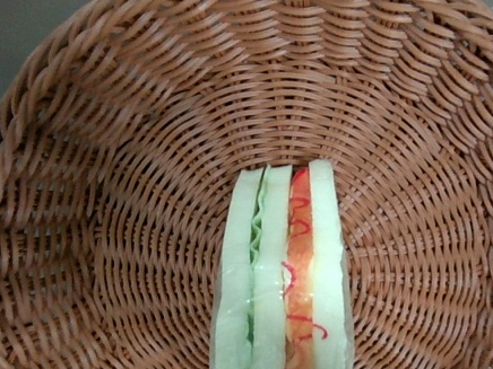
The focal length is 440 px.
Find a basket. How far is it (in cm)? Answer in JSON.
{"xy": [474, 196], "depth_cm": 23.0}
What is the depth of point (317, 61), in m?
0.22
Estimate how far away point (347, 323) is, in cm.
17.2
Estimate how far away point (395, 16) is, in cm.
18.6
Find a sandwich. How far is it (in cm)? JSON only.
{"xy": [282, 343], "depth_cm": 15.8}
